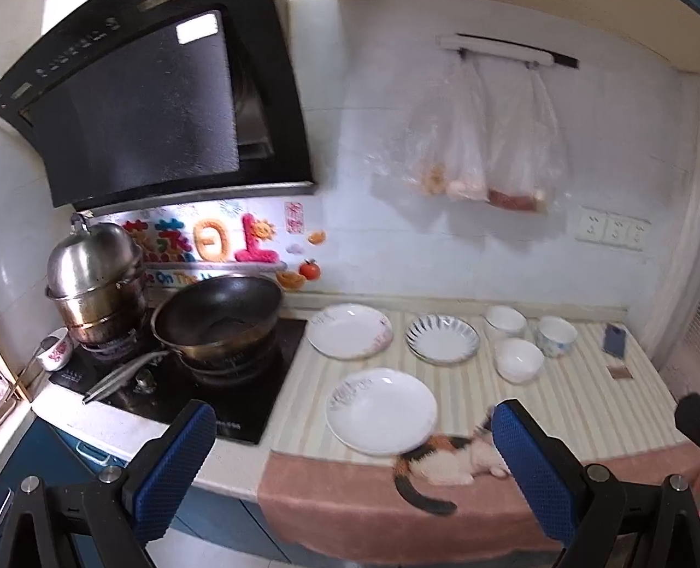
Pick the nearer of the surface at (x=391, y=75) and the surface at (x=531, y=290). It's the surface at (x=391, y=75).
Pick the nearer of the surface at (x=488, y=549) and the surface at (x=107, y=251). It's the surface at (x=488, y=549).
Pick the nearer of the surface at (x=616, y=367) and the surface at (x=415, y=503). It's the surface at (x=415, y=503).
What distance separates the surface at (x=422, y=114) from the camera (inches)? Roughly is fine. Its depth is about 23 inches.
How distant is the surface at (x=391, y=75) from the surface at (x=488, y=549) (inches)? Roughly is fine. They're about 38 inches apart.
